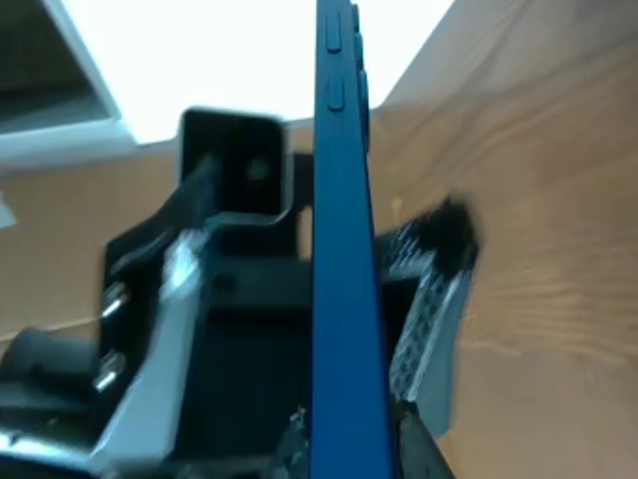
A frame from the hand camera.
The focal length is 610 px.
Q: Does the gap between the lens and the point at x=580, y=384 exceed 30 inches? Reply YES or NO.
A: NO.
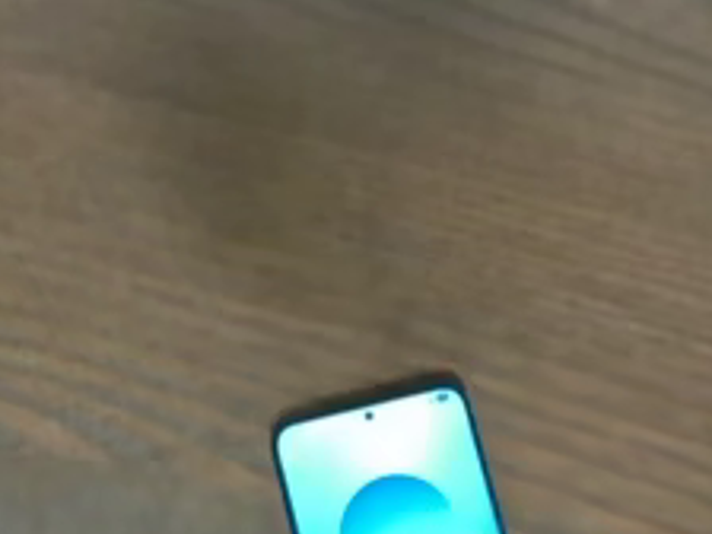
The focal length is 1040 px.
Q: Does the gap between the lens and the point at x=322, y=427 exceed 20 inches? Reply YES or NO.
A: NO.
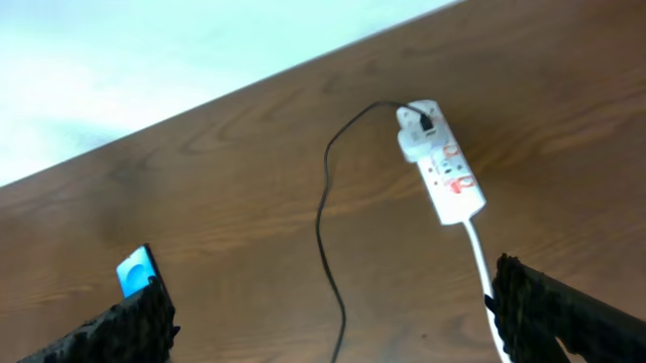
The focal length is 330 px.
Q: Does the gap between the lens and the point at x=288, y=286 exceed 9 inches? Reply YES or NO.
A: YES.
